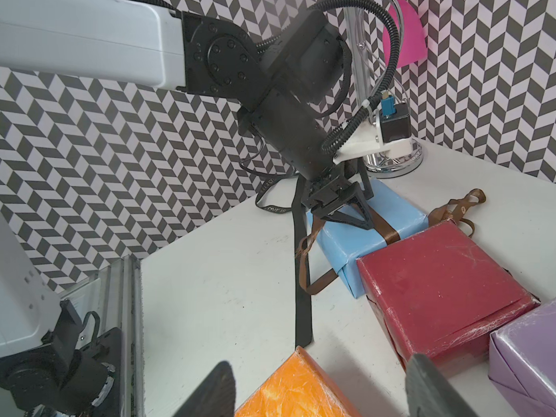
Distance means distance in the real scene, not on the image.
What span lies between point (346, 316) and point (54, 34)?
0.398 metres

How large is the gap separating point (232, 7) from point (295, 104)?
37.1cm

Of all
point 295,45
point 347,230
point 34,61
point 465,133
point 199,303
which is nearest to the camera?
point 34,61

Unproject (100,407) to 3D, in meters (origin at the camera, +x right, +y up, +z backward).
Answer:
(-0.238, -0.250, -0.372)

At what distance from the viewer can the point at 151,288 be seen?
0.541 m

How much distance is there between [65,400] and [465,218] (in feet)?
2.006

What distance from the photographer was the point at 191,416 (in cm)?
6.3

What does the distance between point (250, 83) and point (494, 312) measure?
310 mm

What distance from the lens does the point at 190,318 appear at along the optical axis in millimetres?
452

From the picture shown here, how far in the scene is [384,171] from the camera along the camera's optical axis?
56.6 centimetres

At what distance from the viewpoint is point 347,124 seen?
29.3 cm

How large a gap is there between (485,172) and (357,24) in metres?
0.422

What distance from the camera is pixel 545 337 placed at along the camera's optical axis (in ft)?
0.671

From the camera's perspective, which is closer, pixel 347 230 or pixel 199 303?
pixel 347 230

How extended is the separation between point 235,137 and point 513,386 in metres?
0.604

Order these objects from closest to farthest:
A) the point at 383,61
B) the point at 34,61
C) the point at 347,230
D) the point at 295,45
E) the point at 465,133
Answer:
the point at 34,61 < the point at 295,45 < the point at 347,230 < the point at 465,133 < the point at 383,61

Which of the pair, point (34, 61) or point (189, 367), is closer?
point (34, 61)

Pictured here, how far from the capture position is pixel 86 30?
0.721ft

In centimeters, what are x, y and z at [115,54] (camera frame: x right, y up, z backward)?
(-12.9, 11.5, -23.0)

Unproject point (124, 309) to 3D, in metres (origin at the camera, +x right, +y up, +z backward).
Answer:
(-0.281, -0.174, -0.513)

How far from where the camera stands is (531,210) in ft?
1.288

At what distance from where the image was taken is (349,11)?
615 millimetres

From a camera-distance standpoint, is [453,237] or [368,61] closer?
[453,237]
